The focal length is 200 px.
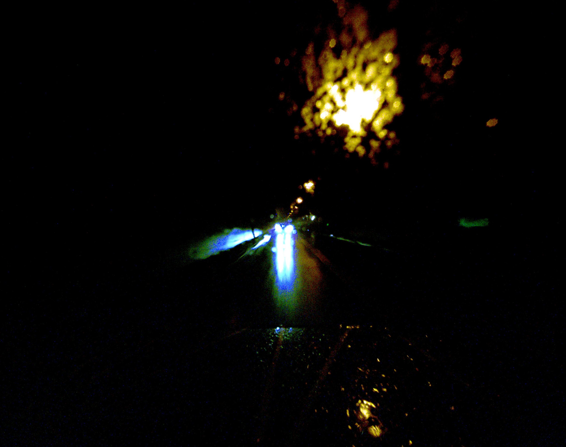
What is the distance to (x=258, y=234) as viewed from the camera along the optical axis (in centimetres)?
2436

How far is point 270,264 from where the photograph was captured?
8.28 m

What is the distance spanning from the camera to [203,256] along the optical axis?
8.28 m

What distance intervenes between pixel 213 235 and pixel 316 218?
3576 cm

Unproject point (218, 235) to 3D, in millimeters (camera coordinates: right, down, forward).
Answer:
(-3521, 540, 10720)

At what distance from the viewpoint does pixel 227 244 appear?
1184cm

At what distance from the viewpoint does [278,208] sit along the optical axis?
141ft

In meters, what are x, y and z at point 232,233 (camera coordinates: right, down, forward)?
(-3.44, 0.53, 13.29)

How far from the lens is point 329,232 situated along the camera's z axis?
102 feet

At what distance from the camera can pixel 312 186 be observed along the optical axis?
55.1 feet

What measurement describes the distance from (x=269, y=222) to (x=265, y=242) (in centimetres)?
2713

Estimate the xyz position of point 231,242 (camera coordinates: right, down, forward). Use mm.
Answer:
(-3356, 1068, 12769)

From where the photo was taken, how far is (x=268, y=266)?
8104 mm

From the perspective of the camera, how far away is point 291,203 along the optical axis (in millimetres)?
33188
